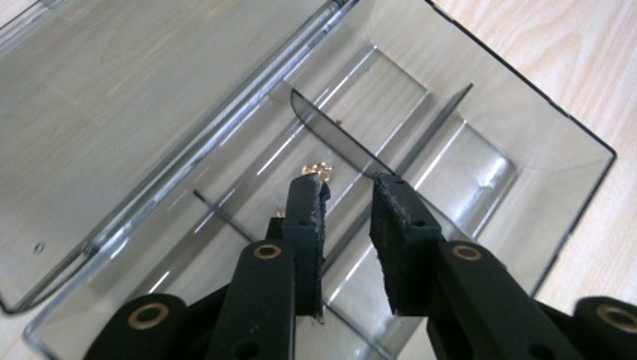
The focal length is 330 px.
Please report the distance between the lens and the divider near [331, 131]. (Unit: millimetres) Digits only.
156
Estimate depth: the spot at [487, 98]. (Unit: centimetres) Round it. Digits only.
16
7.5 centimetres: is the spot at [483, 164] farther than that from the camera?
yes
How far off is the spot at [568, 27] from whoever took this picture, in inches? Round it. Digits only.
8
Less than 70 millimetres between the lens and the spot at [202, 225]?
no
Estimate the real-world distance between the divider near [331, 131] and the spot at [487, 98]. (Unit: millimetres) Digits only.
78
